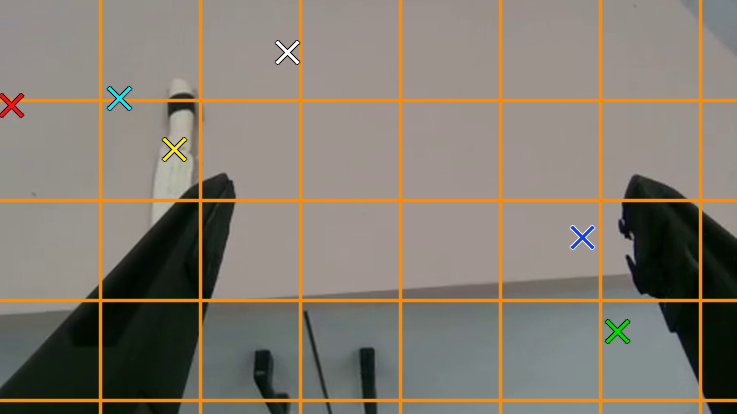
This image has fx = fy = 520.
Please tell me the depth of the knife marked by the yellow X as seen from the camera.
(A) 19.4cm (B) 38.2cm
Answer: B
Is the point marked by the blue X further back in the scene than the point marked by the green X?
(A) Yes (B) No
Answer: B
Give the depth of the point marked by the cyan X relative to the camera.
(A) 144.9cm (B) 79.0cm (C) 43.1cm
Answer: C
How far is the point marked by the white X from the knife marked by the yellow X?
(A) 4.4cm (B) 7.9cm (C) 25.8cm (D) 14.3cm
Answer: D
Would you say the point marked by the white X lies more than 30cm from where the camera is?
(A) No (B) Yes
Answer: B
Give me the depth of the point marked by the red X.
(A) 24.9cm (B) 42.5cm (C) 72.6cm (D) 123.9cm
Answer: B
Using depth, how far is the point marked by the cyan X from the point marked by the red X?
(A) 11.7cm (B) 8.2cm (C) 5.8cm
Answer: B
